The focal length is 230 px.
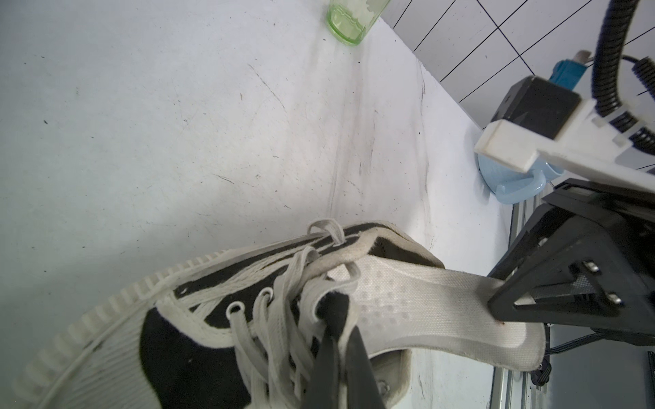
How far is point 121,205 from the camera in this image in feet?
0.522

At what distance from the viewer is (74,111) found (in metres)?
0.161

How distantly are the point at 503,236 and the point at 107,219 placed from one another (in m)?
0.478

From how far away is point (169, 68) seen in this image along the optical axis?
0.652 ft

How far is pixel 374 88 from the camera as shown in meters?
0.320

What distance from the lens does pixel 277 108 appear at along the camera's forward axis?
239 millimetres

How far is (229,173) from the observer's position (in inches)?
7.83

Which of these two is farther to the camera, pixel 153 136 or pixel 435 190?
pixel 435 190

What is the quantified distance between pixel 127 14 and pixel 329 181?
0.218m

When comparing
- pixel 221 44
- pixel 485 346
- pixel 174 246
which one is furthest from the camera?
pixel 221 44

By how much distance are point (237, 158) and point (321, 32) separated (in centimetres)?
20.8

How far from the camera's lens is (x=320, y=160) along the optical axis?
247 mm

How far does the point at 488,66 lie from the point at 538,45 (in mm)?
70

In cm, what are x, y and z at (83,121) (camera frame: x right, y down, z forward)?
(-17.9, -5.5, 16.2)

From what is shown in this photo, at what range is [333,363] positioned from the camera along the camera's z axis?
6.7 centimetres

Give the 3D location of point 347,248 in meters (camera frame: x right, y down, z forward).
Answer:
(0.005, 0.020, 0.114)

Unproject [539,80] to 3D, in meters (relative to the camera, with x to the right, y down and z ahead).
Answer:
(0.109, -0.064, 0.125)

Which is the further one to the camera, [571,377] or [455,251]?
[571,377]

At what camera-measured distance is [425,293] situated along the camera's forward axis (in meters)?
0.144

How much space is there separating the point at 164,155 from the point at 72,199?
0.058m

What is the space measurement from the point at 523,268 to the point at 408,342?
9.1 cm

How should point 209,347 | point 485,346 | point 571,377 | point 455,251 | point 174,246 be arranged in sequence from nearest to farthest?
point 209,347 → point 485,346 → point 174,246 → point 455,251 → point 571,377

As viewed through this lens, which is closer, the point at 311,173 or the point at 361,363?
the point at 361,363
